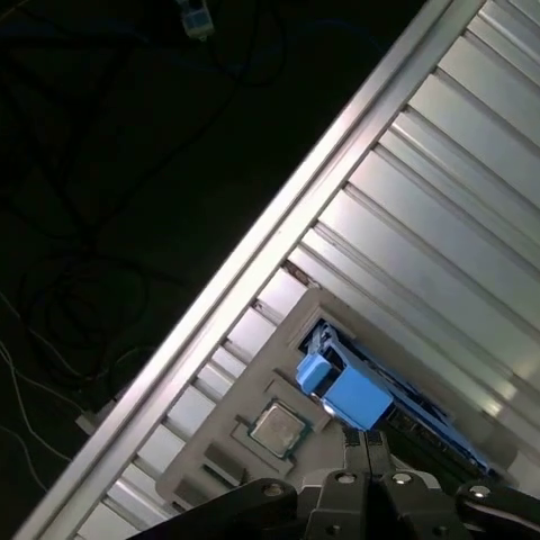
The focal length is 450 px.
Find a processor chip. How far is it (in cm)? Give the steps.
Position in the image: (279, 430)
Edges: (260, 416), (296, 443)
Size in the image = sqrt((296 - 260)^2 + (443 - 416)^2) = 45 px
Physical size ≈ 3.5 cm
Depth = focal length * physical size / size in the image = 450 * 3.5 / 45 = 35.0 cm
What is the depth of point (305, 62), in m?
1.18
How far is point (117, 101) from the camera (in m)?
1.15
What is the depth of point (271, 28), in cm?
117.4
